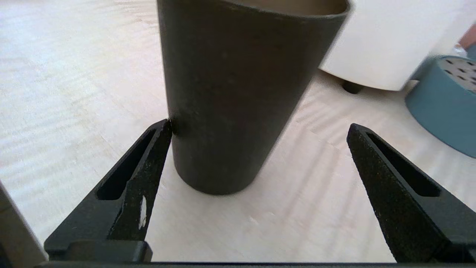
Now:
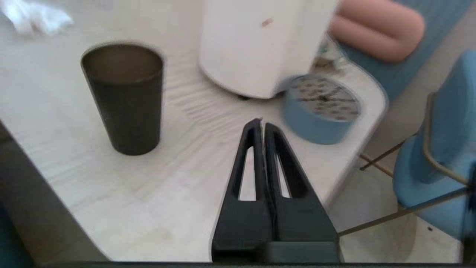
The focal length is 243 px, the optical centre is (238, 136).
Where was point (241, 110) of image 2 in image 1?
[356, 108]
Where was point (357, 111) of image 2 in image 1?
out of view
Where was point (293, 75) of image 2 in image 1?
[434, 55]
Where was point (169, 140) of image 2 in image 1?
[274, 161]
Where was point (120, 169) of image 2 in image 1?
[207, 225]
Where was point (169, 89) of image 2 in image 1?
hidden
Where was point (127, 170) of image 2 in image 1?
[221, 226]
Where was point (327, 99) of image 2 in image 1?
out of view
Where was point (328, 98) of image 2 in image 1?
out of view
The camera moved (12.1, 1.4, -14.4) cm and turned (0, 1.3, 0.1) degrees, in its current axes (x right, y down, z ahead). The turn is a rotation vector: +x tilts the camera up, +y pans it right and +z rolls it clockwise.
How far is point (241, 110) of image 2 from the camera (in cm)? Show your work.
Same point in image 1: (356, 108)
Lens distortion: small
With the camera's turn undone = (356, 108) rotated by (0, -1.3, -0.1) degrees = (349, 108)
Disparity in x = 349 - 241 = 108 px
Pixels from centre = 349 - 238 = 111 px
Depth = (focal length * move right - pixels from centre * move ahead) / disparity = (243 * 12.1 - 111 * (-14.4)) / 108 = (2940.3 - (-1598.4)) / 108 = 4538.7 / 108 = 42.0 cm
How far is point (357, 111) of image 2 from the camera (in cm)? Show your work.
Same point in image 1: out of view, so can't triangulate
Depth ≈ 39.5 cm
